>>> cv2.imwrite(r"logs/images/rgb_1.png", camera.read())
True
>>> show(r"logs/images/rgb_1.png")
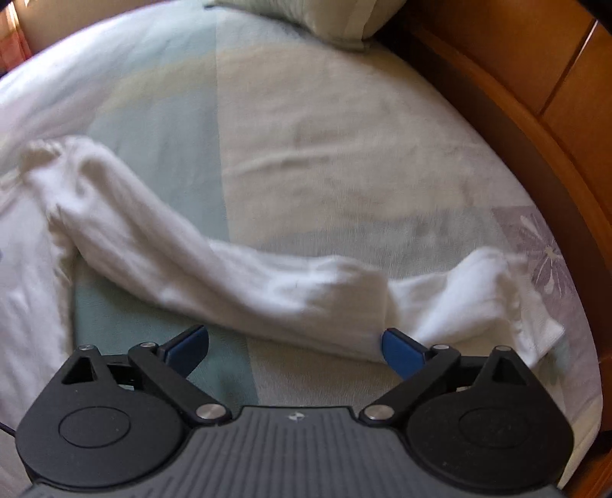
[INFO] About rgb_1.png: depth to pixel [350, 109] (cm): 28
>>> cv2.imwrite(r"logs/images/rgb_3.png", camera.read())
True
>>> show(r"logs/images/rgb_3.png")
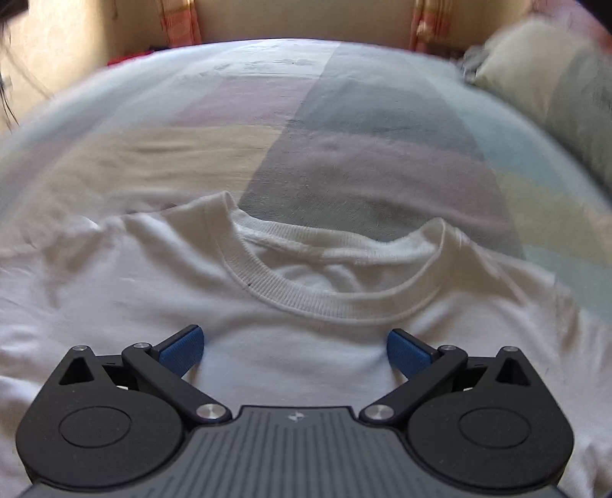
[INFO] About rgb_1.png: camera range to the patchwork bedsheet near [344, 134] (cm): 26
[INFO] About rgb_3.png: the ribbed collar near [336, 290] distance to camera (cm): 16
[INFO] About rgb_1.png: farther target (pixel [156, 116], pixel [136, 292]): pixel [156, 116]
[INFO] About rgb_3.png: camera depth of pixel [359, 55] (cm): 66
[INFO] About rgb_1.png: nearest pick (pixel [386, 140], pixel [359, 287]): pixel [359, 287]
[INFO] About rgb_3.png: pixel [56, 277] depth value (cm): 17
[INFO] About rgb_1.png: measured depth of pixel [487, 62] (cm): 24
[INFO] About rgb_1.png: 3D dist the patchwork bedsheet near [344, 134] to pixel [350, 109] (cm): 5
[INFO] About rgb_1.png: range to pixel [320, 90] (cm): 30
